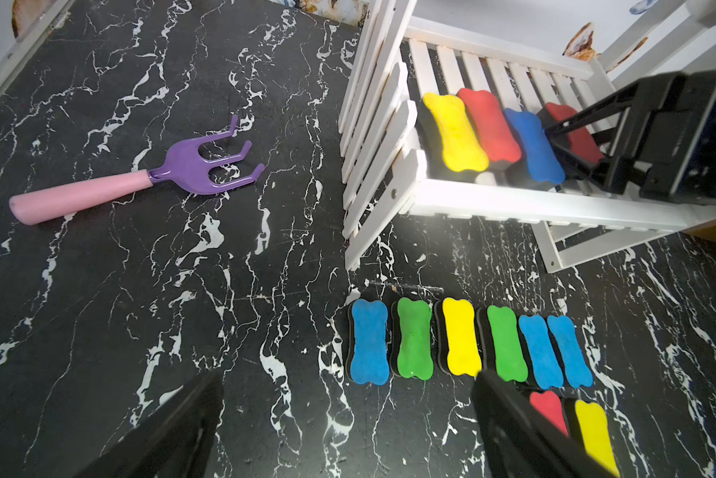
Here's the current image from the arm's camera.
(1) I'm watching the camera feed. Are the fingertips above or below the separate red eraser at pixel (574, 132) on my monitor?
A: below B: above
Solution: A
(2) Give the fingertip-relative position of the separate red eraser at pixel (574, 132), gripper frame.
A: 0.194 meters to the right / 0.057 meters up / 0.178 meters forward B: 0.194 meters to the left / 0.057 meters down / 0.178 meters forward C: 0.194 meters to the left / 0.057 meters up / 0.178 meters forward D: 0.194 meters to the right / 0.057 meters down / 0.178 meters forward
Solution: A
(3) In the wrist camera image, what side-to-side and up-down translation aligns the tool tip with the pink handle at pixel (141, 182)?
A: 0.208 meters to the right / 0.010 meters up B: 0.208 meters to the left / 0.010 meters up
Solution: B
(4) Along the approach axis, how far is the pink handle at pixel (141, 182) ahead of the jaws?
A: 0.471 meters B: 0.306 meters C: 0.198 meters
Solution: C
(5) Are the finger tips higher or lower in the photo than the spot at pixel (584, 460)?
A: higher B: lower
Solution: A
